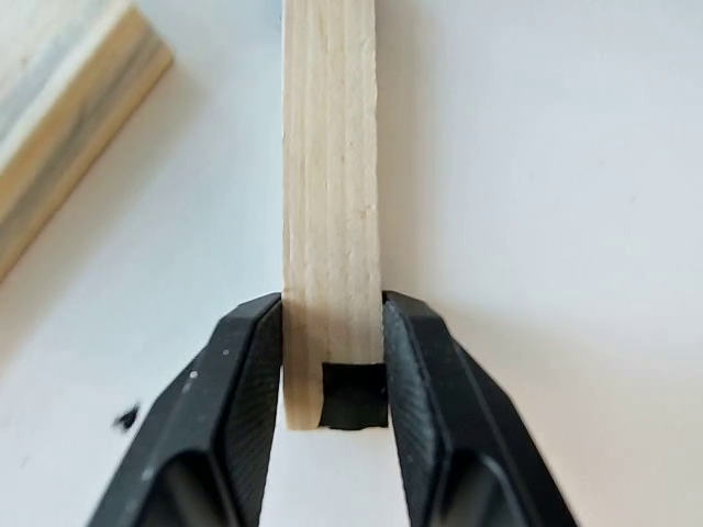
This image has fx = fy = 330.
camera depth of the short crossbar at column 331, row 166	9.6 cm
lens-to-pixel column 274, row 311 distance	8.4 cm
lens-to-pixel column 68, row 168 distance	11.0 cm
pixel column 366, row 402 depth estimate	9.0 cm
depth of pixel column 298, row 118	9.9 cm
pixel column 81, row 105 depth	10.4 cm
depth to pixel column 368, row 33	10.1 cm
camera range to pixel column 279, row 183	11.6 cm
